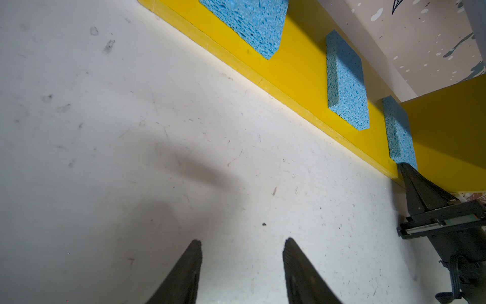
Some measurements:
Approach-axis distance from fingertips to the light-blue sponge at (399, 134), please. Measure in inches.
That'd be 8 in.
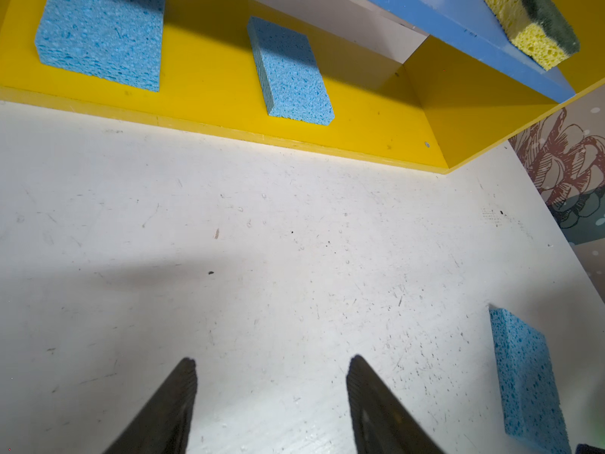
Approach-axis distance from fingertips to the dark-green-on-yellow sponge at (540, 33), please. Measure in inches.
That'd be 8 in.
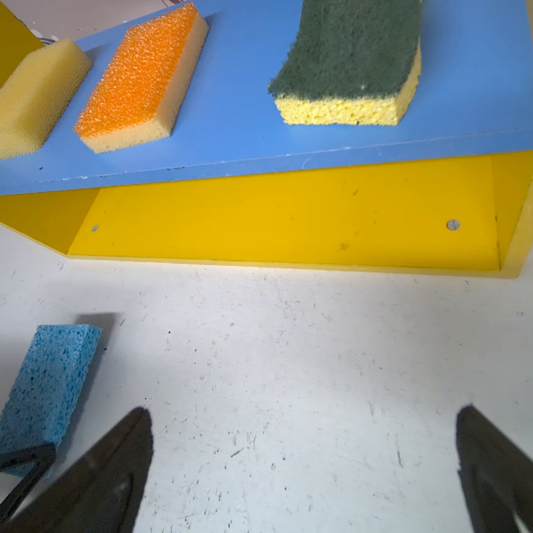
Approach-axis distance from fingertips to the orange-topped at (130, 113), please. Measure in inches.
That'd be 6 in.
